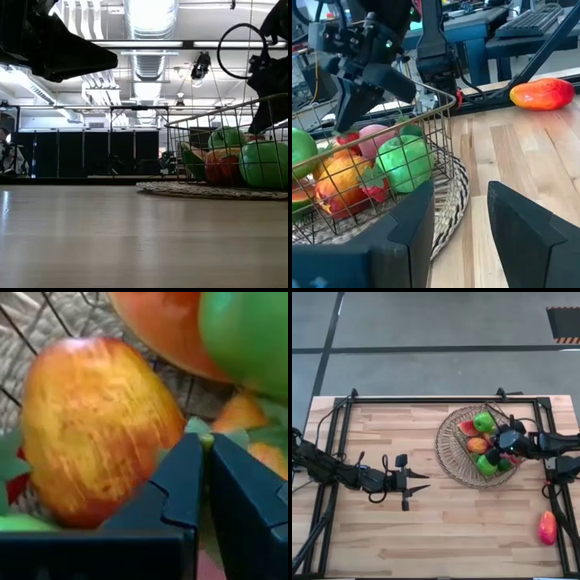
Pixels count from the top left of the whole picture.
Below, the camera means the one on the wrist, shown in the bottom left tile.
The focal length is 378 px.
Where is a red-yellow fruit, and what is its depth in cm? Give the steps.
Pixel: (97, 426)
Edge pixels: (30, 479), (147, 363)
Size in the image = √((147 − 30)² + (479 − 363)²) = 165 px
True size ≈ 6.5 cm
Distance = focal length × true size ÷ size in the image = 378 × 6.5 ÷ 165 = 14.9 cm
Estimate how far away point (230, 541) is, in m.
0.082
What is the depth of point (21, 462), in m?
0.144
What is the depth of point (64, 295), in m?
0.258
